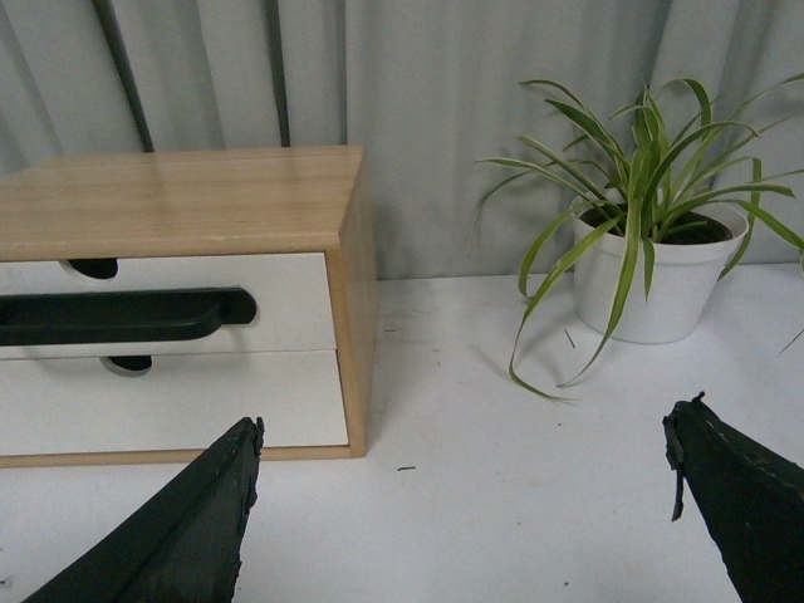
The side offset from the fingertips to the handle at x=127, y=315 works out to 19.1 centimeters left.
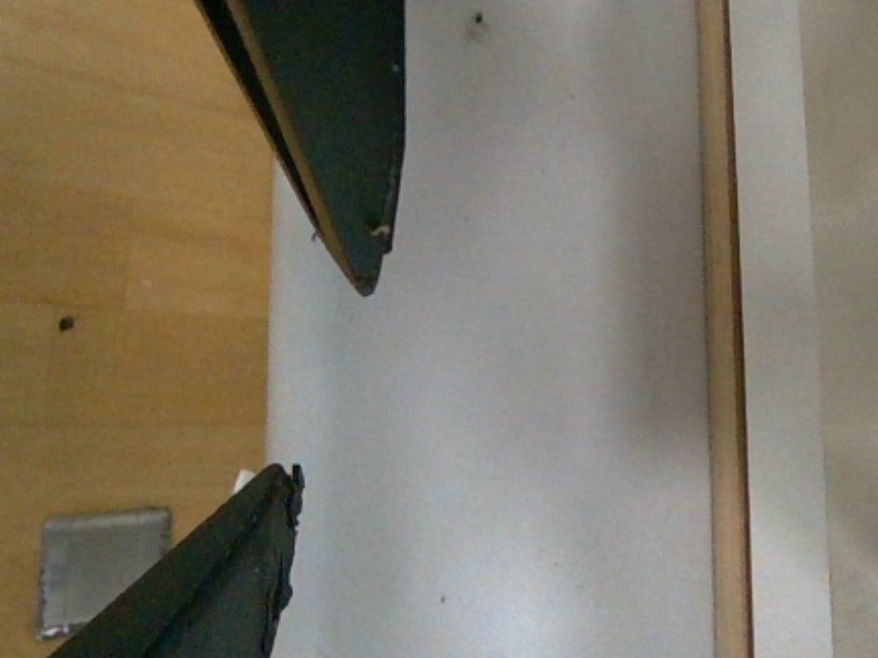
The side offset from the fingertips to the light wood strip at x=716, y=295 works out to 6.2 centimeters right.
